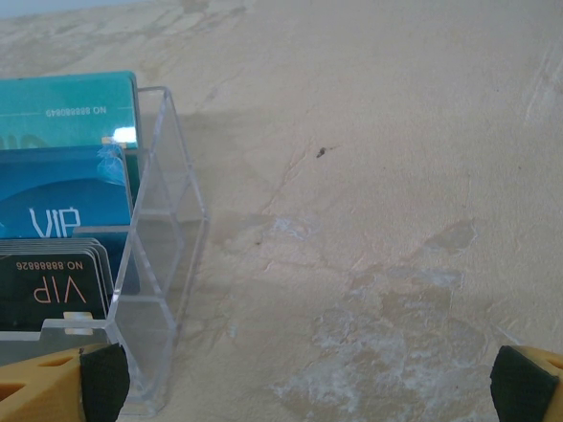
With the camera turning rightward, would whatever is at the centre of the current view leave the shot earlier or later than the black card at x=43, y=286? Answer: later
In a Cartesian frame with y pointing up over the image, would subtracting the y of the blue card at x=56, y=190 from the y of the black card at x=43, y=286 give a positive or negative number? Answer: negative
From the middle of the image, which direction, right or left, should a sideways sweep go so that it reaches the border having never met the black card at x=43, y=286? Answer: right
